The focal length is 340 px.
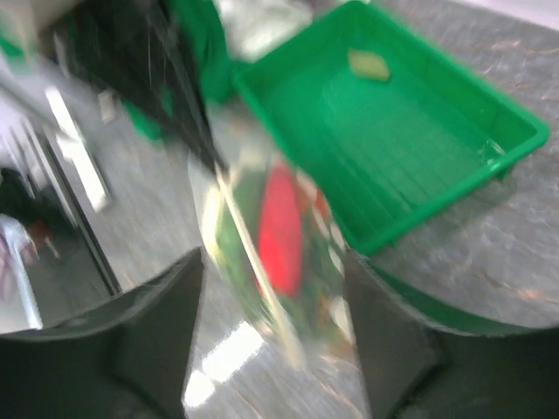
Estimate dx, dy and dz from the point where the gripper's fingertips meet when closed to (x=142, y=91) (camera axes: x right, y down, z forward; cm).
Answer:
(-7.6, -9.0, 4.7)

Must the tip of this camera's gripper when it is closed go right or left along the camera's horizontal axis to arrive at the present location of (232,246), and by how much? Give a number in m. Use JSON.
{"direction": "left", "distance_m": 0.031}

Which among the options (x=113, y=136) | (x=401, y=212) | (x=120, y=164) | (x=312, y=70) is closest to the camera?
(x=401, y=212)

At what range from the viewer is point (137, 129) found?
59.6 cm

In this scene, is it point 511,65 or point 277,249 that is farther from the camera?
point 511,65

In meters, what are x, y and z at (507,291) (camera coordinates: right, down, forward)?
(0.240, 0.085, 0.354)

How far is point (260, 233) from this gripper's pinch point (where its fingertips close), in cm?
9.5

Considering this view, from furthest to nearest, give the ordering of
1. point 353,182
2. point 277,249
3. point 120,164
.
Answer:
point 120,164
point 353,182
point 277,249

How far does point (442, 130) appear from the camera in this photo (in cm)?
45.6

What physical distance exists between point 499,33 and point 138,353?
0.626m

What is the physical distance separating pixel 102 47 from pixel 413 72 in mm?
458

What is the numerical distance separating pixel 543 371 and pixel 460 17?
0.644 m

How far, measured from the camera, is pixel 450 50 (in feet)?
1.686

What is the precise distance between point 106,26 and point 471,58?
508 mm

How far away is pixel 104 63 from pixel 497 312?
404mm

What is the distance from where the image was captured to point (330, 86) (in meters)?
0.554

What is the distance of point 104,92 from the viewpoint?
0.602ft

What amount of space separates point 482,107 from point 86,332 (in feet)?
1.559

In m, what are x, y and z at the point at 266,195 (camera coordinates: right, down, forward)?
(-0.008, -0.012, 0.264)

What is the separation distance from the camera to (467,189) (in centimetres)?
35.4

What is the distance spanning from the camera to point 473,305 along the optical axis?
0.358 meters

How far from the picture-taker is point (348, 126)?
20.04 inches

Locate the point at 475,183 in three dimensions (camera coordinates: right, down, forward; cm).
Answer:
(20.5, -2.8, 35.2)

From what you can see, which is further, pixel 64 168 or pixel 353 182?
pixel 64 168

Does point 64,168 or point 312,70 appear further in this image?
point 64,168

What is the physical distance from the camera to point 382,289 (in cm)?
9.8

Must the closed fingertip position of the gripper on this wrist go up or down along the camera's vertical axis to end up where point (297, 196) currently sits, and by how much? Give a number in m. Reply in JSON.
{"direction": "up", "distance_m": 0.032}
